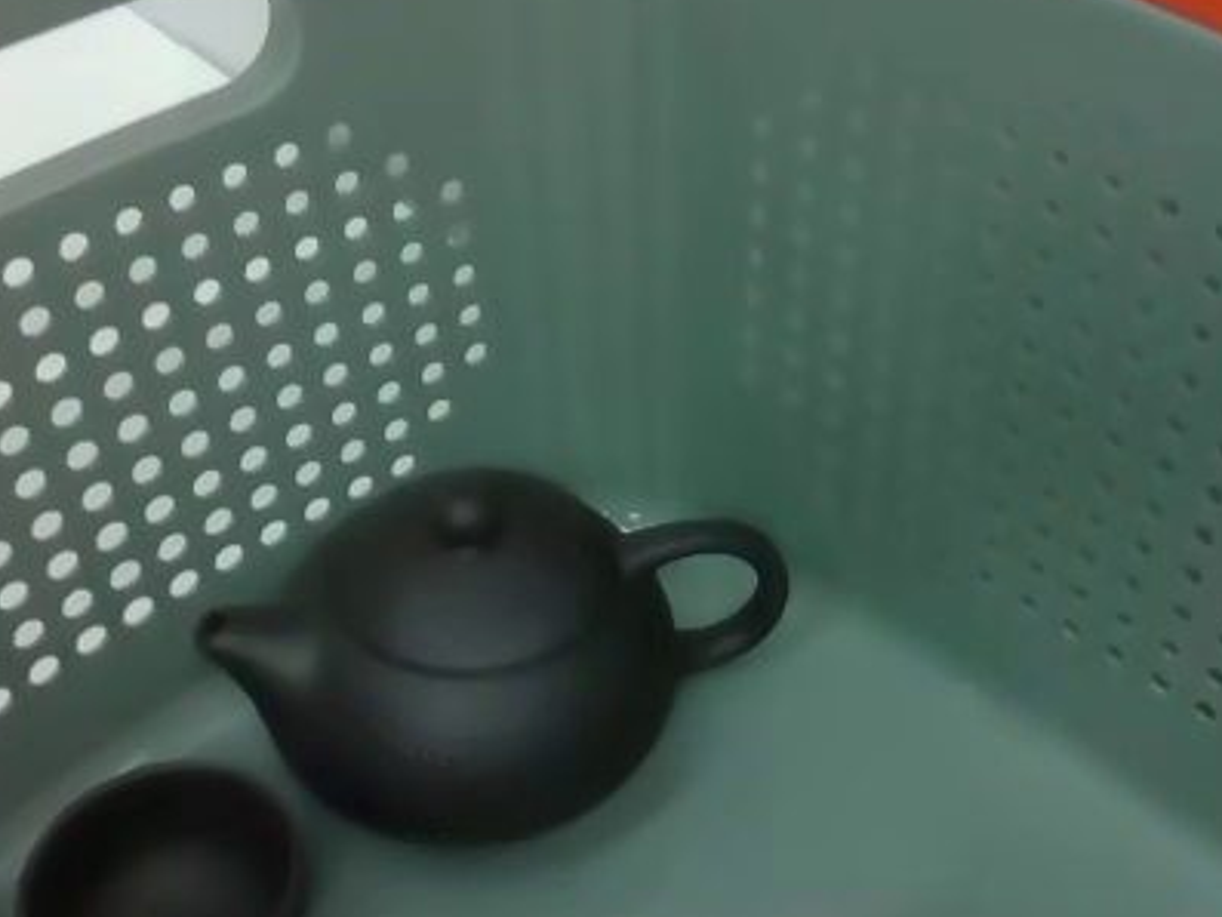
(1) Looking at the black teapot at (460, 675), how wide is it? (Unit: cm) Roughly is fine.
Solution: 9cm
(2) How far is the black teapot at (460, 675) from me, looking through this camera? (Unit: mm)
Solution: 337mm
